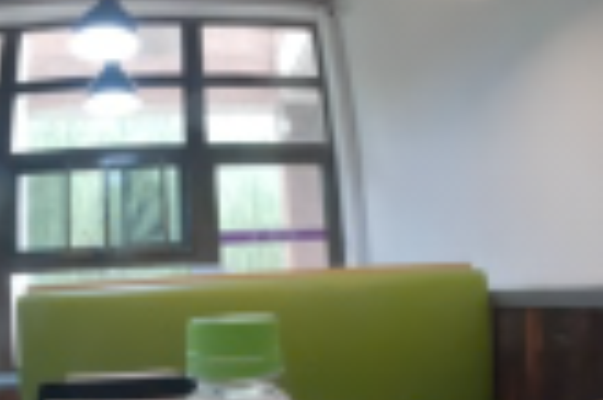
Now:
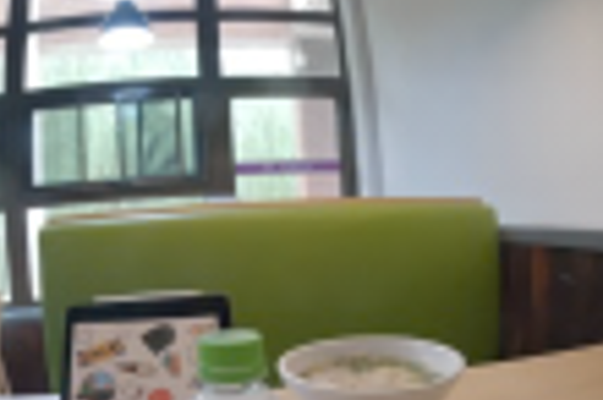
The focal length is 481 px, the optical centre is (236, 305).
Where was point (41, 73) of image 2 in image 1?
[29, 136]
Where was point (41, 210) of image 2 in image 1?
[25, 276]
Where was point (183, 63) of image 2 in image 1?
[170, 129]
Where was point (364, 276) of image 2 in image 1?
[352, 348]
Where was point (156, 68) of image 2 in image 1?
[143, 134]
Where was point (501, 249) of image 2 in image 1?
[492, 314]
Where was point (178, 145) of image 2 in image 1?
[163, 213]
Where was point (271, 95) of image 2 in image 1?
[256, 162]
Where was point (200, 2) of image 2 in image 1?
[187, 67]
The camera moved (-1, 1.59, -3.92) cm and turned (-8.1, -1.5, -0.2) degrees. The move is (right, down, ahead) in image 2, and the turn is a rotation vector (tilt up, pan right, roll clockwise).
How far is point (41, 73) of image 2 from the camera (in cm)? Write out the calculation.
Same point in image 1: (29, 136)
Lens distortion: too large to triangulate
Depth by eye ≈ 263.2 cm
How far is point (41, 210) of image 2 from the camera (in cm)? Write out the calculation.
Same point in image 1: (25, 276)
Lens distortion: too large to triangulate
Depth by eye ≈ 277.5 cm
